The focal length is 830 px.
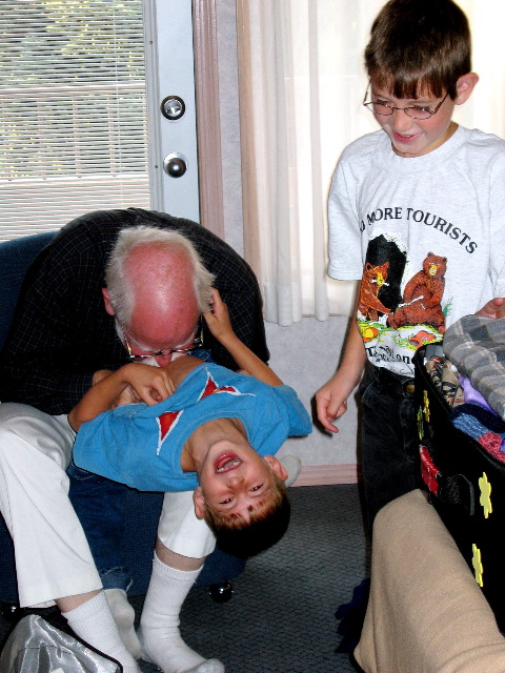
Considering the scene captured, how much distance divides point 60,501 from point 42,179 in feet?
4.69

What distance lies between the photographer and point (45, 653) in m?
1.53

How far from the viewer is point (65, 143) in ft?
9.02

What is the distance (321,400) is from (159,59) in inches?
61.0

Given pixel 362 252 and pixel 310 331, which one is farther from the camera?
pixel 310 331

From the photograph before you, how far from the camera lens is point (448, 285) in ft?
4.71

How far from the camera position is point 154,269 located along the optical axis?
1.75m

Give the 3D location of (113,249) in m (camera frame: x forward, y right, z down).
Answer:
(1.90, -0.32, -0.20)

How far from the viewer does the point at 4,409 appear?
179cm

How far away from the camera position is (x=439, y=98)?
136cm

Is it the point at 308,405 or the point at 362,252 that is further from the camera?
the point at 308,405

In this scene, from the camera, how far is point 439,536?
112 centimetres

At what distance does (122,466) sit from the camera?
1.65m

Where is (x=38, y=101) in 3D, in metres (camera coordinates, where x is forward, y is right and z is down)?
(2.71, -0.70, -0.77)

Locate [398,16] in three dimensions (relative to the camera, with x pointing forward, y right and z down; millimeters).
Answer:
(1395, 245, -539)

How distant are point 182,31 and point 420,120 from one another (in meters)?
1.51

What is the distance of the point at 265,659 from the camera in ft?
6.05

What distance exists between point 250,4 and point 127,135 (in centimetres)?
58

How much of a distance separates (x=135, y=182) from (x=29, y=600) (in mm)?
1581

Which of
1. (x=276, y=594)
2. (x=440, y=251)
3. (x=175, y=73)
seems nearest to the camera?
(x=440, y=251)

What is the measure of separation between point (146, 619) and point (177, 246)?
2.70ft

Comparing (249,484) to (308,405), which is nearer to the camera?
(249,484)

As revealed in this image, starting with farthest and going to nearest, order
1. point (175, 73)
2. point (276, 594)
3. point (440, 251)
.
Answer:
point (175, 73) → point (276, 594) → point (440, 251)
